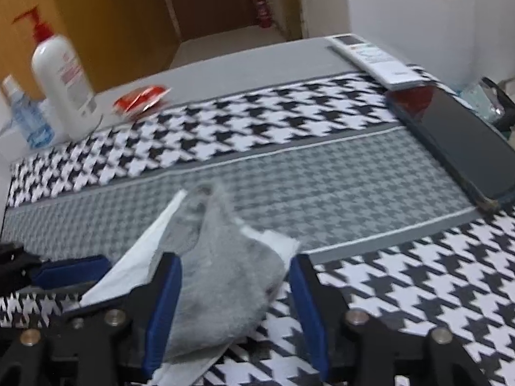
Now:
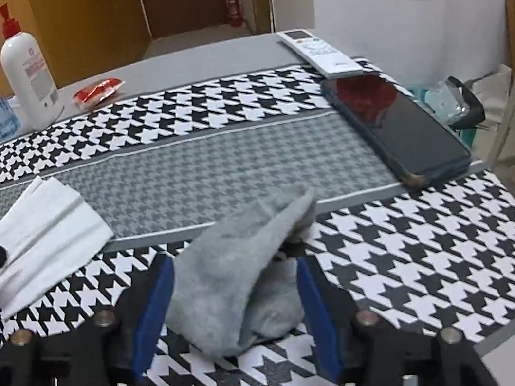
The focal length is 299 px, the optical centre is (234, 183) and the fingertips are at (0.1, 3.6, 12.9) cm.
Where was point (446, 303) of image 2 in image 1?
out of view
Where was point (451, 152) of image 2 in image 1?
out of view
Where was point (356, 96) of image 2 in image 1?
[422, 110]
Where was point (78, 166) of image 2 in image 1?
[126, 184]
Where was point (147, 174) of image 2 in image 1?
[209, 196]
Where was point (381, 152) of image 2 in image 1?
[455, 173]
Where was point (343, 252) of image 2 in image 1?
[428, 285]
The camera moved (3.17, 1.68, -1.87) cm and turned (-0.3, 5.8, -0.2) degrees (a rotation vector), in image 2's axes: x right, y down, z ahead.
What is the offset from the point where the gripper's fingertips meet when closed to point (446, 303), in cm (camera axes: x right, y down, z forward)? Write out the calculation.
In image 1: out of view, so can't triangulate
Estimated depth ~ 12.8 cm
Right of the camera ~ 12.0 cm
Down from the camera ~ 6.8 cm
From the fingertips = (right, down, depth) - fingertips = (12.0, 6.8, 12.8) - (0.1, 3.6, 12.9) = (11.9, 3.2, -0.1) cm
Is that point where the fingertips would close? no
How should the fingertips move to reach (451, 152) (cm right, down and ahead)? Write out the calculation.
In image 1: out of view, so can't triangulate
Estimated depth ~ 19.3 cm
Right of the camera ~ 17.4 cm
Down from the camera ~ -2.6 cm
From the fingertips = (right, down, depth) - fingertips = (17.4, -2.6, 19.3) - (0.1, 3.6, 12.9) = (17.3, -6.2, 6.4) cm
Is that point where the fingertips would close? no
